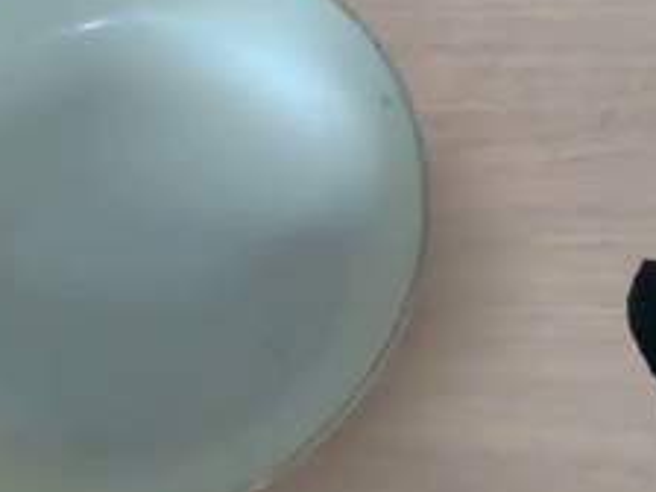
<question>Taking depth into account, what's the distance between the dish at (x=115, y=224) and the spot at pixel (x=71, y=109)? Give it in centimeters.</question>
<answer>3.8</answer>
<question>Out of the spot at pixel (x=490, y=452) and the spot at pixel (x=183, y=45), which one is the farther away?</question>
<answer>spot at pixel (x=183, y=45)</answer>
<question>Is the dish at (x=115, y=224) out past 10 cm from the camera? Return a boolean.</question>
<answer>True</answer>
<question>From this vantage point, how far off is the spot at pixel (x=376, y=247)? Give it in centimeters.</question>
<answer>21.7</answer>
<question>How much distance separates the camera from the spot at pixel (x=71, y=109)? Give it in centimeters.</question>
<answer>24.5</answer>
